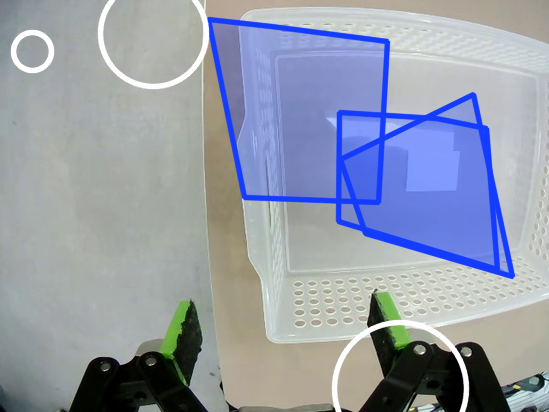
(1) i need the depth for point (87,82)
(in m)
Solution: 0.992 meters.
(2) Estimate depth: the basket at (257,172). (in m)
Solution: 0.171 meters.
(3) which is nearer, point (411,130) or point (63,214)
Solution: Point (411,130).
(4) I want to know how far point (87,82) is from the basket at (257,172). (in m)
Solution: 1.196 meters.
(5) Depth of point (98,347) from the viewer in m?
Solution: 1.462 meters.
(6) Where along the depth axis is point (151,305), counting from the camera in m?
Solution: 1.306 meters.
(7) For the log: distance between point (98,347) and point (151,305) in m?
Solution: 0.587 meters.
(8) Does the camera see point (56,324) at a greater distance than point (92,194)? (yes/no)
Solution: Yes.
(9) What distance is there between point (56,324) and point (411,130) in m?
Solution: 2.000 meters.
